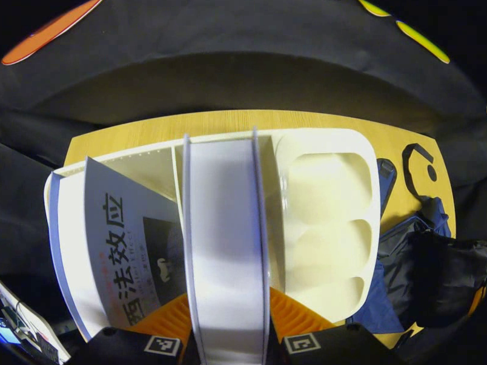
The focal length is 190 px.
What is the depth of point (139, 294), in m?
0.104
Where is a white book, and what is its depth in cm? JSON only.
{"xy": [225, 224], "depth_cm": 9.7}
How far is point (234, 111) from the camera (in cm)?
34.7
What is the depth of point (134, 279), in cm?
10.6
